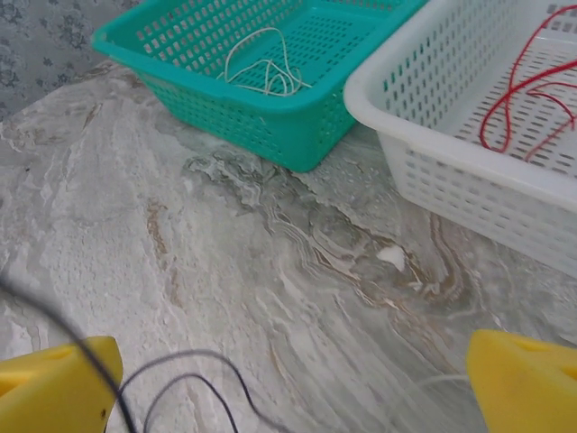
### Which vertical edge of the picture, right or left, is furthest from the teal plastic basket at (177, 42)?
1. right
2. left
1. right

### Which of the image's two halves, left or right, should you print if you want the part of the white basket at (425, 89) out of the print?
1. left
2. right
1. left

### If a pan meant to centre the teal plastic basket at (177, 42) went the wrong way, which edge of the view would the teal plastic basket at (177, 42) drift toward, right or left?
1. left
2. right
1. left

